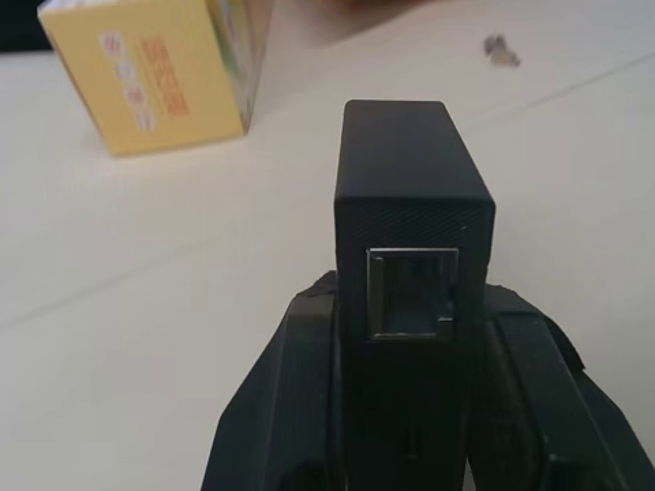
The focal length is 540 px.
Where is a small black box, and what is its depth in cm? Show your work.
Pixel: (414, 205)
Edge pixels: (340, 303), (482, 303)
Span in pixels = 482 - 340 = 142 px
True span ≈ 1.9 cm
Distance from the camera = focal length × true span / span in pixels = 540 × 1.9 / 142 = 7.2 cm
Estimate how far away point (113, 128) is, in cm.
22.6
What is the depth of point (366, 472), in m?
0.08
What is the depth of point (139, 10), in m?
0.20
